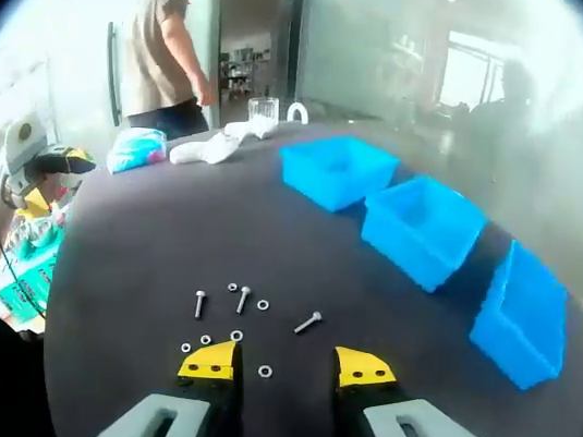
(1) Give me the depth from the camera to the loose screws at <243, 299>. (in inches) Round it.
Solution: Approximately 7 inches
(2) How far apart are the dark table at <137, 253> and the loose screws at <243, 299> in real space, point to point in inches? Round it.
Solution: Approximately 6 inches
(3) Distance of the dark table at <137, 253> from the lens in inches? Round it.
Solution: Approximately 9 inches
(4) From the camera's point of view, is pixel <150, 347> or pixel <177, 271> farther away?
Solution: Pixel <177, 271>
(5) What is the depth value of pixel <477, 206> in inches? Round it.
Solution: Approximately 15 inches
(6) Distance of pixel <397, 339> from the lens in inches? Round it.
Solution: Approximately 6 inches
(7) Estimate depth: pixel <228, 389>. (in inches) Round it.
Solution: Approximately 2 inches
